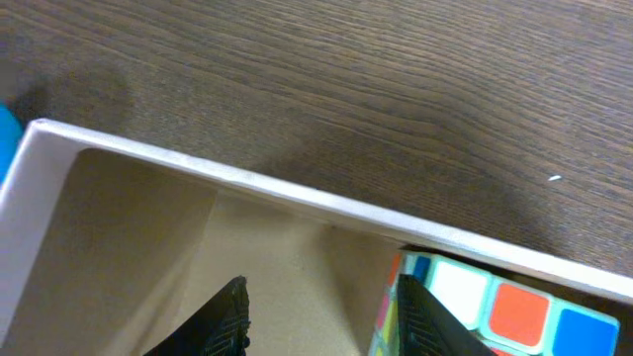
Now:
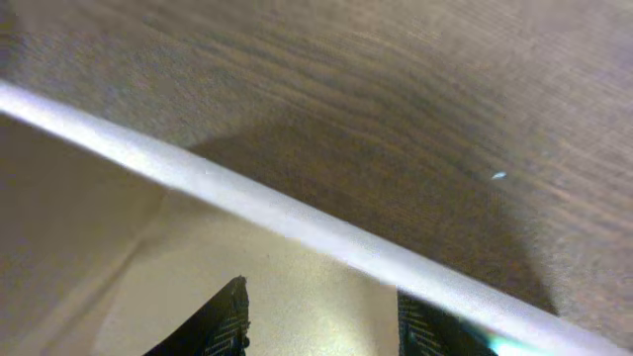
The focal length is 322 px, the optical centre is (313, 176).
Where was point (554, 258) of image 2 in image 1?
[623, 250]
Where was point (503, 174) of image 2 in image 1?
[559, 176]
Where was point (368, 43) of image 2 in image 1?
[419, 75]
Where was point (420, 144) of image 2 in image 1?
[477, 157]
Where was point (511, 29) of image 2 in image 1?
[544, 49]
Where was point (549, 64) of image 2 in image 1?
[585, 76]
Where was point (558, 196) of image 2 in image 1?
[615, 191]
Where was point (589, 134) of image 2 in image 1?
out of view
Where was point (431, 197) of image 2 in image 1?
[494, 202]
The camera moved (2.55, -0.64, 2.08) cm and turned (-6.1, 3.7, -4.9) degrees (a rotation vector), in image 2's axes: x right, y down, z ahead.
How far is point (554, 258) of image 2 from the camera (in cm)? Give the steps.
In image 1: (623, 250)
Lens distortion: small
Corrected for the turn = (623, 250) rotated by (6.1, -3.7, 4.9) degrees = (574, 235)
Disparity in y = 235 - 258 = -23 px
Pixels from centre = 235 - 176 = 59 px
Depth = (focal length * move down - pixels from centre * move ahead) / disparity = (322 * (-0.64) - 59 * 2.08) / (-23) = (-206.08 - 122.72) / (-23) = -328.8 / (-23) = 14.3 cm
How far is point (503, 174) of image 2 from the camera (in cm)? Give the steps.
In image 1: (559, 176)
Lens distortion: small
Corrected for the turn = (559, 176) rotated by (6.1, -3.7, 4.9) degrees = (529, 162)
Disparity in x = 529 - 503 = 26 px
Pixels from centre = 529 - 313 = 216 px
Depth = (focal length * move right - pixels from centre * move ahead) / disparity = (322 * 2.55 - 216 * 2.08) / 26 = (821.1 - 449.28) / 26 = 371.82 / 26 = 14.3 cm
